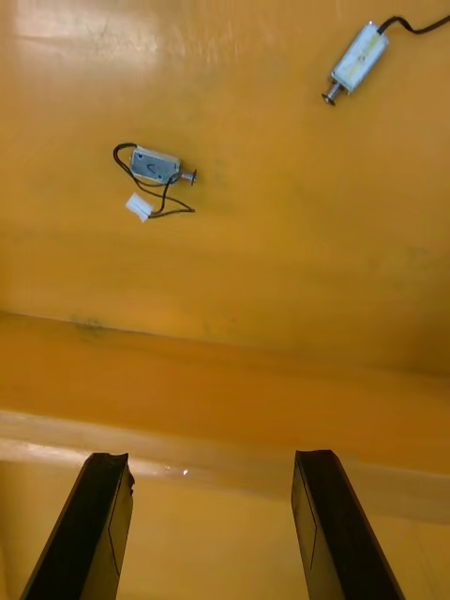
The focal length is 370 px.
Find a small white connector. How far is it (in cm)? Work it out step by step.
Pixel: (136, 204)
Opposite edges: (129, 200), (149, 215)
Size in pixels = sqrt((149 - 129)^2 + (215 - 200)^2) = 25 px
True size ≈ 1.2 cm
Depth = focal length * true size / size in pixels = 370 * 1.2 / 25 = 17.8 cm
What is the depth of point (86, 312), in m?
0.202
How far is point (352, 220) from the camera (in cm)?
17.2
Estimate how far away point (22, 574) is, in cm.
31.6
